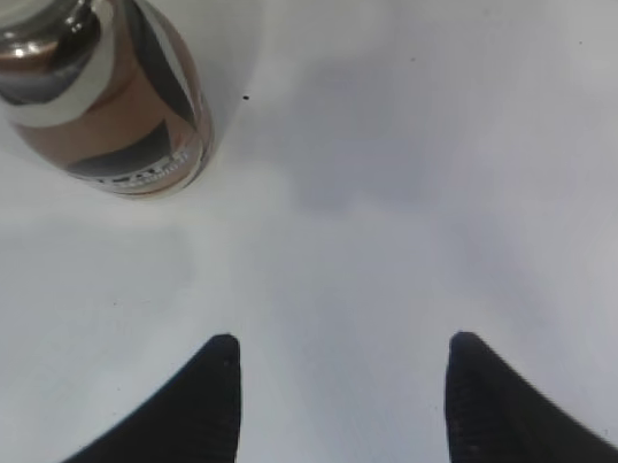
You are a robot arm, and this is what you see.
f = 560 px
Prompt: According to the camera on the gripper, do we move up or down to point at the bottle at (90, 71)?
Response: Up

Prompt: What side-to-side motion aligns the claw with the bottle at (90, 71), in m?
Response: Left: 0.056 metres

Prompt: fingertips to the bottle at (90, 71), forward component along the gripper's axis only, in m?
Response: Roughly 0.028 metres

